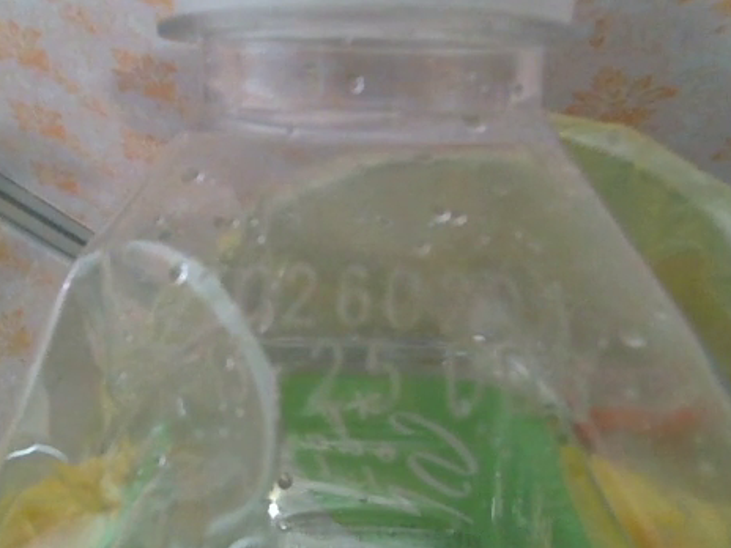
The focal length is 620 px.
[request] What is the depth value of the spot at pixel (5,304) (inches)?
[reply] The z-distance from the camera to the spot at pixel (5,304) is 24.6 in.
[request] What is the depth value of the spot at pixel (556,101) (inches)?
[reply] The z-distance from the camera to the spot at pixel (556,101) is 14.1 in.
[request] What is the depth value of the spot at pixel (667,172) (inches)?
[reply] The z-distance from the camera to the spot at pixel (667,172) is 6.9 in.
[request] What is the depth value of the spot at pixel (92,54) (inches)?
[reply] The z-distance from the camera to the spot at pixel (92,54) is 16.1 in.
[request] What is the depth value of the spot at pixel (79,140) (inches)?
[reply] The z-distance from the camera to the spot at pixel (79,140) is 20.2 in.
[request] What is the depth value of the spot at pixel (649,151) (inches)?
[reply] The z-distance from the camera to the spot at pixel (649,151) is 7.1 in.
